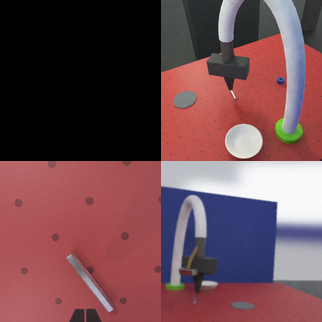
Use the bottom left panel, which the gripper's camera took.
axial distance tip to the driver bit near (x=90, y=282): 0.03 m.
